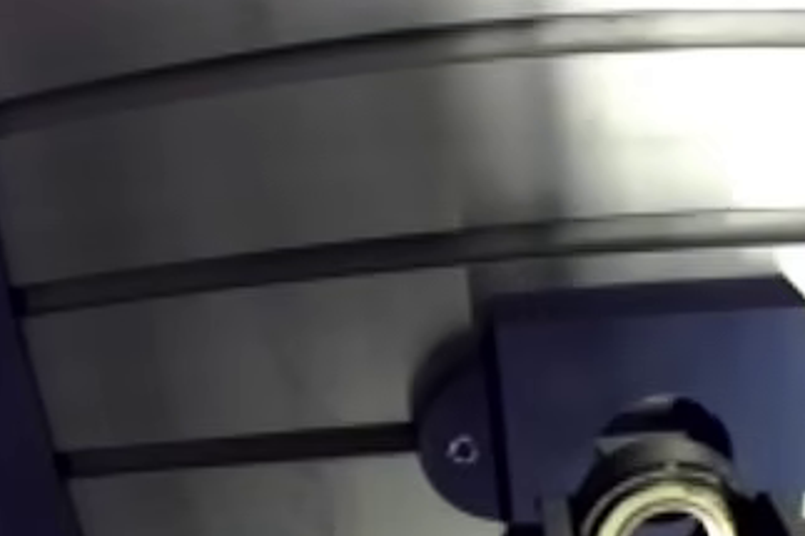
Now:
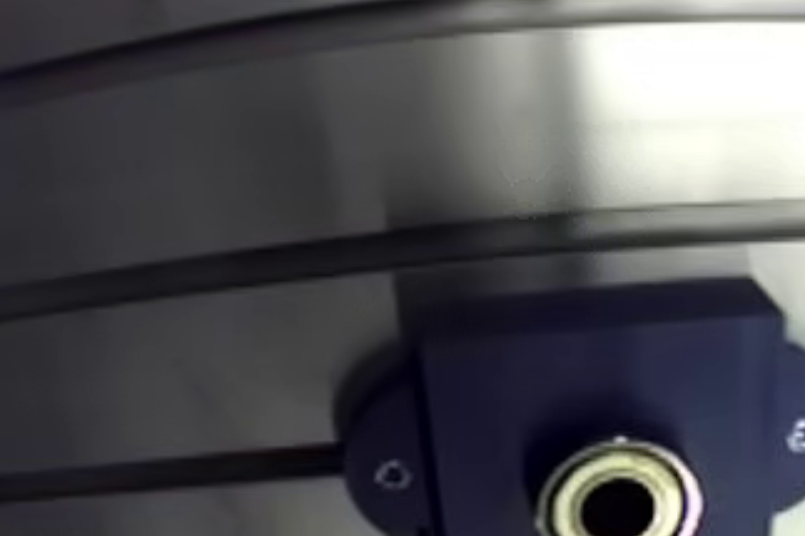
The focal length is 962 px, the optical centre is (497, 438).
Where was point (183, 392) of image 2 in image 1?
[273, 373]
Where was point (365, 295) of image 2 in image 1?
[440, 286]
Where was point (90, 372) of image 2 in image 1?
[187, 353]
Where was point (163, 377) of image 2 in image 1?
[255, 359]
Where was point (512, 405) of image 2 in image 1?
[575, 384]
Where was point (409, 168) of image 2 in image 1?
[486, 173]
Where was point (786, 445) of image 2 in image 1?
out of view
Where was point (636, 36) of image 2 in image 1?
[686, 60]
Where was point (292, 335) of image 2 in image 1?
[376, 322]
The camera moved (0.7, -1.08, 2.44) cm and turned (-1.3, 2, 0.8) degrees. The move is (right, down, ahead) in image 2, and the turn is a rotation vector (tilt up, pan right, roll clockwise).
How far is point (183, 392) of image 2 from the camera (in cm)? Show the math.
Match in image 1: (273, 373)
Lens distortion: too large to triangulate
Estimated depth ≈ 21.7 cm
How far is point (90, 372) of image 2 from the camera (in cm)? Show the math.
Match in image 1: (187, 353)
Lens distortion: too large to triangulate
Estimated depth ≈ 21.4 cm
